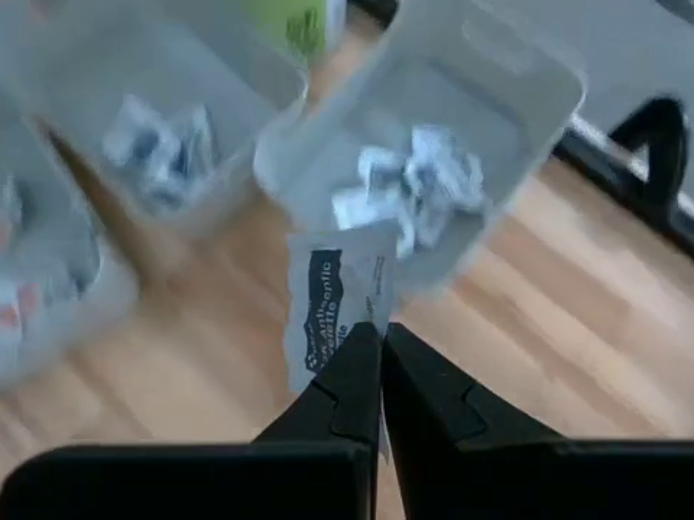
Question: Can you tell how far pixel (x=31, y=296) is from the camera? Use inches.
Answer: 12.6

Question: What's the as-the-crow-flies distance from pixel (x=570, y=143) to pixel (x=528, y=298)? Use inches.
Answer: 5.0

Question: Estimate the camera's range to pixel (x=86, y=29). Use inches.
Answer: 13.8

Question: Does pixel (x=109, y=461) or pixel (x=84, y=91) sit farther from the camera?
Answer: pixel (x=84, y=91)

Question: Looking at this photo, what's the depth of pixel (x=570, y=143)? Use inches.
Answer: 14.3

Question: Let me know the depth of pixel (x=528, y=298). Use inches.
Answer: 13.7

